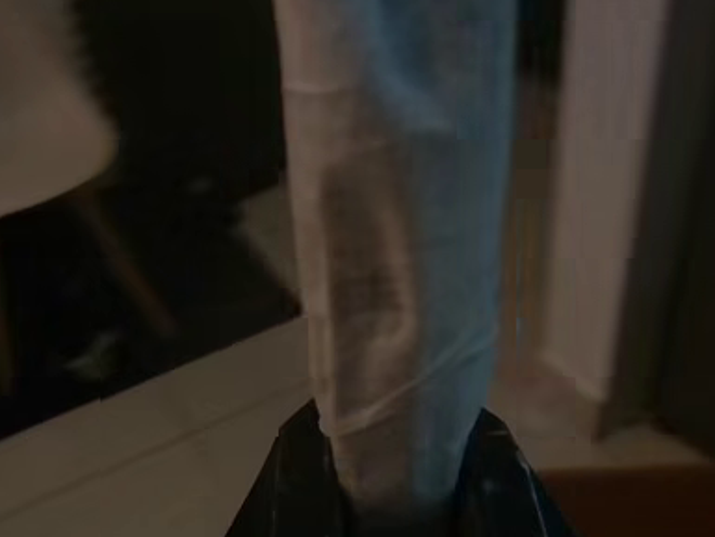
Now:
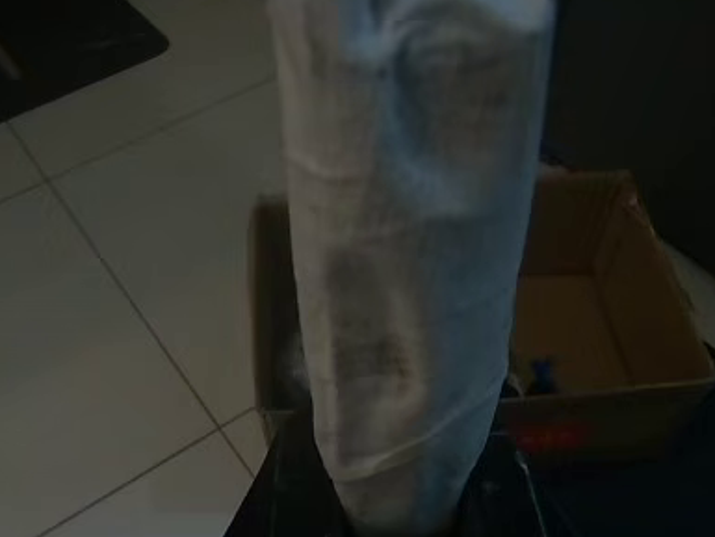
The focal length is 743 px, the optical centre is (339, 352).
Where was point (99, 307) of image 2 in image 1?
out of view
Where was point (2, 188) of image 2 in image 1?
[153, 440]
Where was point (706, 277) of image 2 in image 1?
out of view
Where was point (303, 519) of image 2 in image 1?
on the gripper
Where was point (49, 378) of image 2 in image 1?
out of view
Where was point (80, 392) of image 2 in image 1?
out of view
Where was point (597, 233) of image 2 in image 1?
out of view
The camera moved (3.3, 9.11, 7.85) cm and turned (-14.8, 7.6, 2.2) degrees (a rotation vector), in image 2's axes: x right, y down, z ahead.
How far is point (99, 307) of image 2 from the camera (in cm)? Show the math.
Same point in image 1: out of view, so can't triangulate
Depth by eye ≈ 94.0 cm
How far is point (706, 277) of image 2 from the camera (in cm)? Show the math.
Same point in image 1: out of view, so can't triangulate
Depth by eye ≈ 91.4 cm
